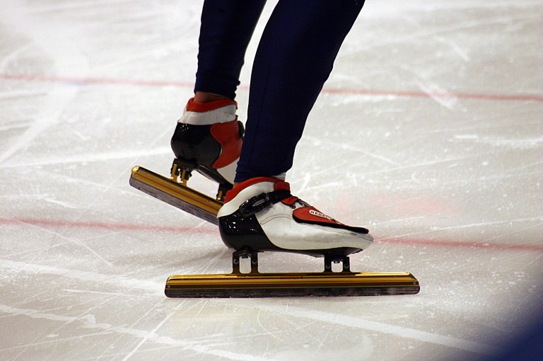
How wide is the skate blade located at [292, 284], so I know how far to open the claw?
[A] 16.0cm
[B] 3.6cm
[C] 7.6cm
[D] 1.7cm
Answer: B
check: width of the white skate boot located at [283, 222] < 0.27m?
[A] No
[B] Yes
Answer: B
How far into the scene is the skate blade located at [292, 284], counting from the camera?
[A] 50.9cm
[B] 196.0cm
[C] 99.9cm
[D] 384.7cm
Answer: B
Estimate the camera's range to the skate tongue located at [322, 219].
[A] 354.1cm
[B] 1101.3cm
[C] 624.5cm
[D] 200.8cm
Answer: D
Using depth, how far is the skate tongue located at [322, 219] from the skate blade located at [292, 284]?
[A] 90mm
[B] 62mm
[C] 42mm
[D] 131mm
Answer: D
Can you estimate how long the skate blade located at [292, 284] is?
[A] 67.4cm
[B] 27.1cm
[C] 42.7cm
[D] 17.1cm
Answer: C
